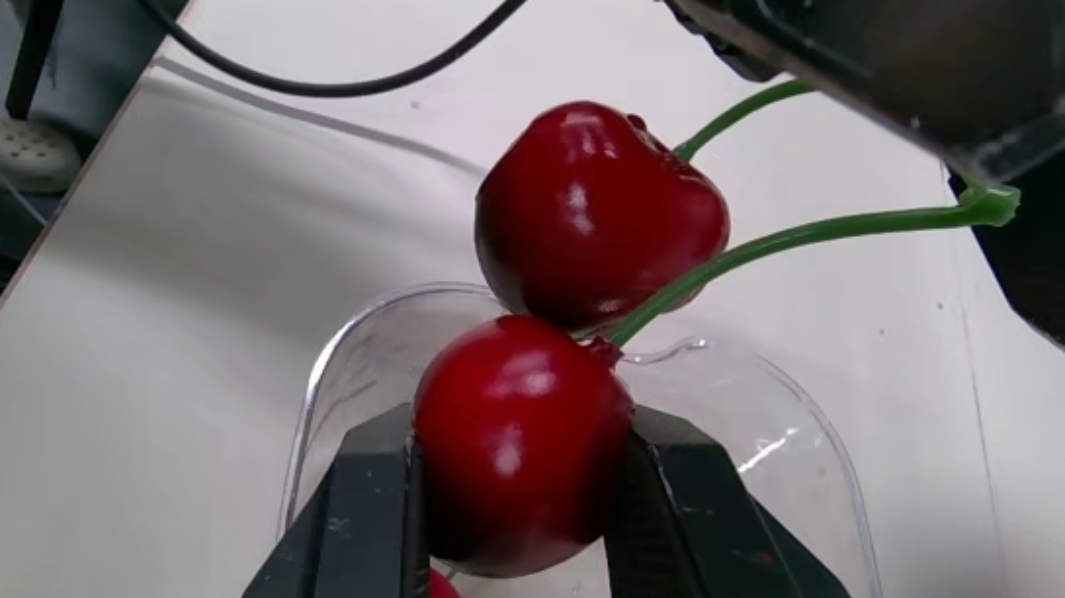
[request] How far from the camera would you say the cherry located at (524, 409) is? No need to be exact.
[reply] 8 centimeters
[request] Quick check: the cherry located at (524, 409) wider than 1 centimeter? Answer yes or no.
[reply] Yes
